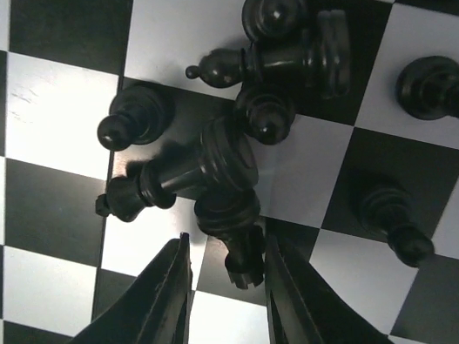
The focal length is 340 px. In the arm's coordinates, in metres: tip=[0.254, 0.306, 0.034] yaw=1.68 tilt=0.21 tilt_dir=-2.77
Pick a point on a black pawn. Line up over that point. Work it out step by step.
Black pawn: pixel (138, 118)
Going straight down, the gripper lands at: (227, 254)
Gap right in the picture ≈ -0.021 m
Gap up in the picture ≈ 0.040 m
Picture right, in the arm's axes = (cos(yaw), sin(yaw)) = (cos(1.68), sin(1.68)) = (-0.109, 0.994)
Picture up, in the arm's axes = (-sin(yaw), cos(yaw)) = (-0.994, -0.109)
Move = gap right × picture right + gap up × picture up = -0.021 × (-0.109, 0.994) + 0.040 × (-0.994, -0.109) = (-0.037, -0.025) m
Goal = tip + move = (0.254, 0.306) + (-0.037, -0.025) = (0.217, 0.281) m
Length of the move = √((-0.037)² + (-0.025)²) = 0.045 m
Lined up already (within 0.02 m)? 0.045 ≥ 0.02, so no
